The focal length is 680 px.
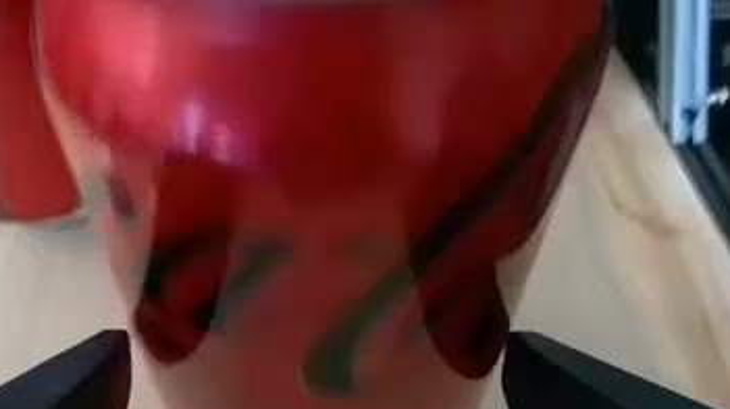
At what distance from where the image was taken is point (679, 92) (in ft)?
1.502

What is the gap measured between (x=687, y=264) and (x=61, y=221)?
0.327m

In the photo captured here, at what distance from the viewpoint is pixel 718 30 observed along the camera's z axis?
21.14 inches

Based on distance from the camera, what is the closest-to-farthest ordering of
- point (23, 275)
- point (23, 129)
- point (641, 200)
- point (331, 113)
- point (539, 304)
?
point (331, 113), point (23, 129), point (23, 275), point (539, 304), point (641, 200)

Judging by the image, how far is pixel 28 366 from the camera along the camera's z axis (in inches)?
6.25

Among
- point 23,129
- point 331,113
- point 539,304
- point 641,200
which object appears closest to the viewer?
point 331,113

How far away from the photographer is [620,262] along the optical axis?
38.5cm

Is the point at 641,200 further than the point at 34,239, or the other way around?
the point at 641,200

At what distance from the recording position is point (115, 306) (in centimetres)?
17.4

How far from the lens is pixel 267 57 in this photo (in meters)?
0.063

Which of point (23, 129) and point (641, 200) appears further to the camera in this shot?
point (641, 200)

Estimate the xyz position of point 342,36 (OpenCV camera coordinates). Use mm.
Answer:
(-2, -15, 64)

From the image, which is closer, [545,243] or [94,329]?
[94,329]

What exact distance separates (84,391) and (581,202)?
1.222 ft

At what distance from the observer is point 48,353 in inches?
6.36

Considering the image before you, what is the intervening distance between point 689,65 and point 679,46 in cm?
1.3

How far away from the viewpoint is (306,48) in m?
0.063

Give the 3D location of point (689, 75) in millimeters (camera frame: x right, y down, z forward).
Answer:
(200, -79, 459)

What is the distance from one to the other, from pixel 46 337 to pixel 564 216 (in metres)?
0.311

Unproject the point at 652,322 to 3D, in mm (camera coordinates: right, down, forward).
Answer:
(142, 60, 358)

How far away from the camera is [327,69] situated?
0.064 metres

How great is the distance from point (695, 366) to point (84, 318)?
0.292 metres

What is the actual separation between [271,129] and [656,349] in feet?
1.082
